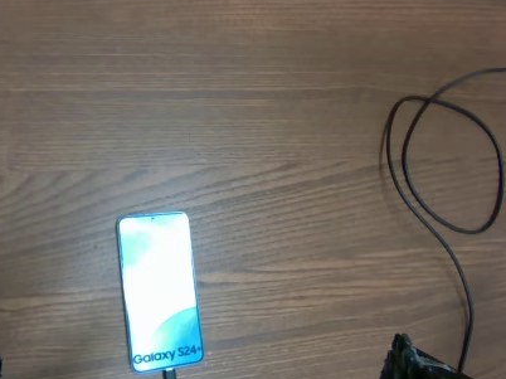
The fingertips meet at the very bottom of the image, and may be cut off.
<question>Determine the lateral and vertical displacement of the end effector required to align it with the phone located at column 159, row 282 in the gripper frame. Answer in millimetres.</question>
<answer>37 millimetres to the left / 174 millimetres down</answer>
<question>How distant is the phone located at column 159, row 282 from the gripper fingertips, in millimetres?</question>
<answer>332 millimetres</answer>
